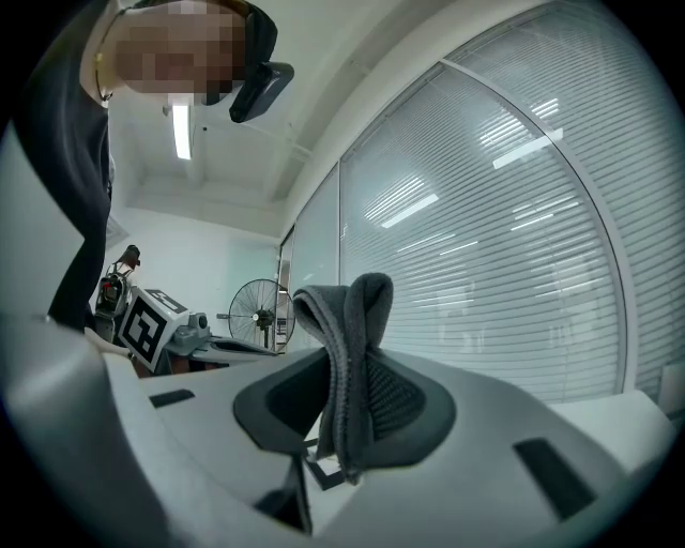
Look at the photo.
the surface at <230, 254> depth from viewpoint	2.09 metres
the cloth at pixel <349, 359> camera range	0.09 metres
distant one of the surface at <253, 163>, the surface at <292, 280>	the surface at <253, 163>
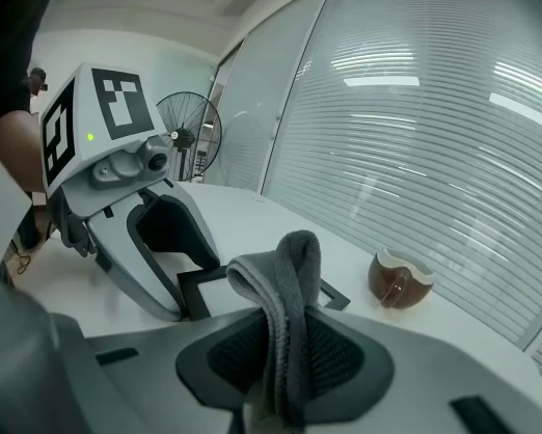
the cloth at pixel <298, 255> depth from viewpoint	0.11 metres
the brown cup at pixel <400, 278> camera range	0.14 metres
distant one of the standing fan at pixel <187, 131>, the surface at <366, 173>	the standing fan at pixel <187, 131>
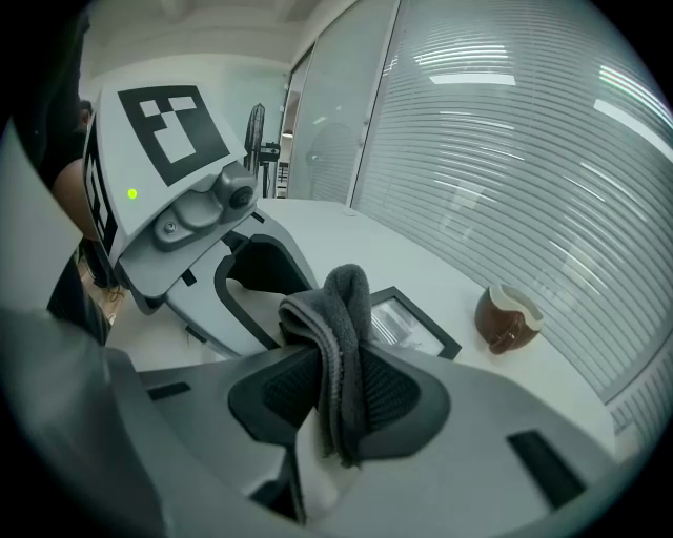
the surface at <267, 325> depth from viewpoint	0.13 metres
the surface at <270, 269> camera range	0.14 metres
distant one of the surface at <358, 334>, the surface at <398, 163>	the surface at <398, 163>
